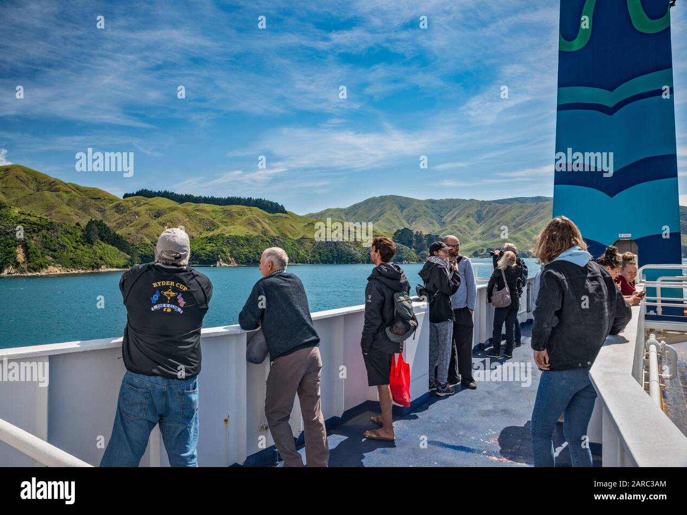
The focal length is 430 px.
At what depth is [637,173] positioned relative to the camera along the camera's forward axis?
569 inches

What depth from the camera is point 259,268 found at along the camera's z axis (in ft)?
10.8

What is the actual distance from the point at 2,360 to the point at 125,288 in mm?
656

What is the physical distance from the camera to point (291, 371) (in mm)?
2951

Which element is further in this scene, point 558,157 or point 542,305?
point 558,157

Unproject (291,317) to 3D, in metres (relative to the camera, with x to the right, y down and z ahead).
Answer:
(-0.36, 0.42, 2.96)

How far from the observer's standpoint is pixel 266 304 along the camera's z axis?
9.72 feet

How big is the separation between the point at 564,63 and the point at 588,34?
1223 millimetres

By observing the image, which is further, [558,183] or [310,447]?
[558,183]

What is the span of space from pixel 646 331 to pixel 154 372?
1162 centimetres

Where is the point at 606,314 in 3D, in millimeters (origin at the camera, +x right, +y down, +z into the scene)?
(1473, 320, 2410)

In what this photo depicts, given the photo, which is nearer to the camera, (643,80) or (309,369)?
(309,369)

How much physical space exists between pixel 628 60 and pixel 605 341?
52.7ft

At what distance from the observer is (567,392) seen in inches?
95.5

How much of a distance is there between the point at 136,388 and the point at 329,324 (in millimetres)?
2170

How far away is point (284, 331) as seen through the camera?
2.96 meters

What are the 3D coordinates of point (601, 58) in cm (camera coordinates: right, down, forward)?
(901, -697, 1506)

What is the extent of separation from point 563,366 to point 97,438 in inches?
109

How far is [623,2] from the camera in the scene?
577 inches

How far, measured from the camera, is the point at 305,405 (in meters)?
3.06

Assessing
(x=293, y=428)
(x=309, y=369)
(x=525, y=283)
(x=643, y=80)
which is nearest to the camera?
(x=309, y=369)

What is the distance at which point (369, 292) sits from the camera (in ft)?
12.7
